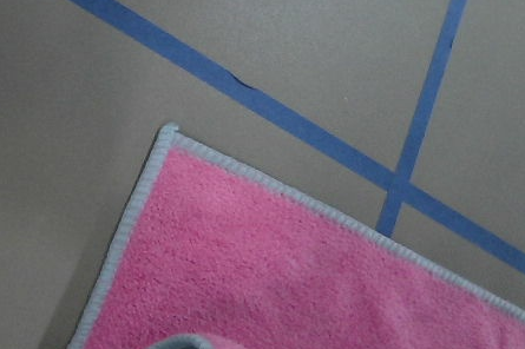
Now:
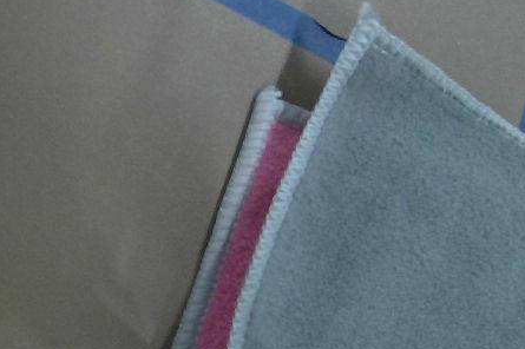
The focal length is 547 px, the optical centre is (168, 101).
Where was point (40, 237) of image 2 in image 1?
[12, 207]
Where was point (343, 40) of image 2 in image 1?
[251, 88]
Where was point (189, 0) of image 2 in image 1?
[136, 50]
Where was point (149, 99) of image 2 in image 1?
[101, 116]
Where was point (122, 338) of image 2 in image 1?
[65, 291]
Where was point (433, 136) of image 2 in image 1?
[318, 165]
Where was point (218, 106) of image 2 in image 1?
[152, 127]
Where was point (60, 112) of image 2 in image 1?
[36, 119]
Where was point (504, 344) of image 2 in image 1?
[377, 342]
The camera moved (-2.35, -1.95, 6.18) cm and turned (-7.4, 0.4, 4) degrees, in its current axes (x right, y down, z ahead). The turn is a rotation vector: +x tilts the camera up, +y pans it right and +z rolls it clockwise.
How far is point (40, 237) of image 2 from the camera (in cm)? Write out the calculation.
Same point in image 1: (12, 207)
Lens distortion: small
Corrected for the turn = (12, 207) rotated by (7.4, -0.4, -4) degrees = (16, 146)
Parallax in y = 146 - 237 = -91 px
Pixels from centre = 146 - 101 = 45 px
Depth = (focal length * move down - pixels from centre * move ahead) / parallax = (547 * (-1.95) - 45 * 6.18) / (-91) = (-1066.65 - 278.1) / (-91) = -1344.75 / (-91) = 14.8 cm
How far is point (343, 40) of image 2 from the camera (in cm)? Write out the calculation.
Same point in image 1: (251, 88)
Lens distortion: small
Corrected for the turn = (251, 88) rotated by (7.4, -0.4, -4) degrees = (244, 11)
Parallax in x = 244 - 343 = -99 px
Pixels from centre = 244 - 168 = 76 px
Depth = (focal length * move right - pixels from centre * move ahead) / parallax = (547 * (-2.35) - 76 * 6.18) / (-99) = (-1285.45 - 469.68) / (-99) = -1755.13 / (-99) = 17.7 cm
